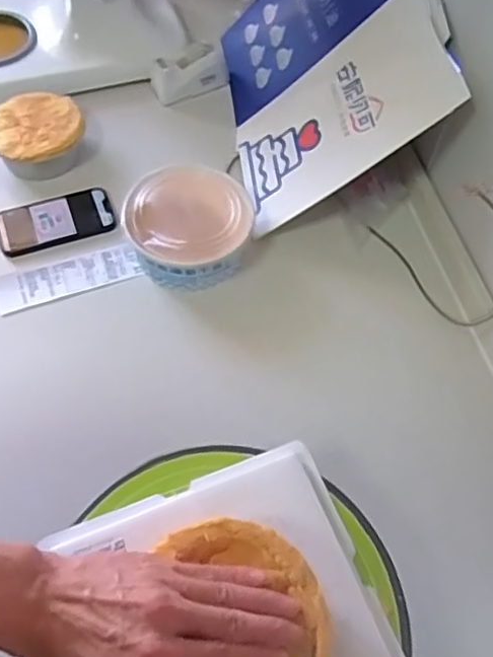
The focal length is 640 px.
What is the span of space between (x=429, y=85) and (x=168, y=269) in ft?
1.214

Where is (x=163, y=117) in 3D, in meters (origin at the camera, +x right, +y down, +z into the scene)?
(-0.127, -0.325, 0.978)

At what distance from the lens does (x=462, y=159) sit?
82.5 centimetres

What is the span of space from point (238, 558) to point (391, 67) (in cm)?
61.3

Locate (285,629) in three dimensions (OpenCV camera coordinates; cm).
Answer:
(2.6, 19.8, 42.8)

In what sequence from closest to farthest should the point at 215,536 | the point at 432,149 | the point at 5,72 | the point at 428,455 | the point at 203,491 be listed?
the point at 215,536 → the point at 203,491 → the point at 428,455 → the point at 432,149 → the point at 5,72

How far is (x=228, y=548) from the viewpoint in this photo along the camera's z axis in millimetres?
461

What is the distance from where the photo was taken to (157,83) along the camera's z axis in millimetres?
963

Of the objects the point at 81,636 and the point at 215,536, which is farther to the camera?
the point at 215,536

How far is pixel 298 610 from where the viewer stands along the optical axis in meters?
0.441

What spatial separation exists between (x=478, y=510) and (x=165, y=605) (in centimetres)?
43.7

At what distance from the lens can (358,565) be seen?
1.730 ft

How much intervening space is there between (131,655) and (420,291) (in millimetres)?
573

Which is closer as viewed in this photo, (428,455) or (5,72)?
(428,455)

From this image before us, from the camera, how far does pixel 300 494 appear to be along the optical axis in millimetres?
548

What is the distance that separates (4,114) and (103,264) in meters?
0.254

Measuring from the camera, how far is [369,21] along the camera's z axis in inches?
32.43

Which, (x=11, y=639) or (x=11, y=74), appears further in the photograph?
(x=11, y=74)

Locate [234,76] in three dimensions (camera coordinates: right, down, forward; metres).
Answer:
(-0.018, -0.397, 0.997)

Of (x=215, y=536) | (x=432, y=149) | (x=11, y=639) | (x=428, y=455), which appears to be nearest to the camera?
(x=11, y=639)

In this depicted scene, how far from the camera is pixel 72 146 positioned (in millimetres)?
870

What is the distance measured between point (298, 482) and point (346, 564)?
7.5cm

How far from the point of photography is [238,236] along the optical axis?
0.762 m
